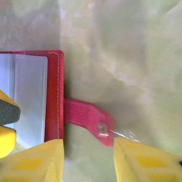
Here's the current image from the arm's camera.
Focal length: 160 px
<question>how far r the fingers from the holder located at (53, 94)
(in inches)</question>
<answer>2 in.</answer>
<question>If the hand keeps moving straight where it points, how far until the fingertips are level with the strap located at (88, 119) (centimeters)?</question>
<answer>4 cm.</answer>
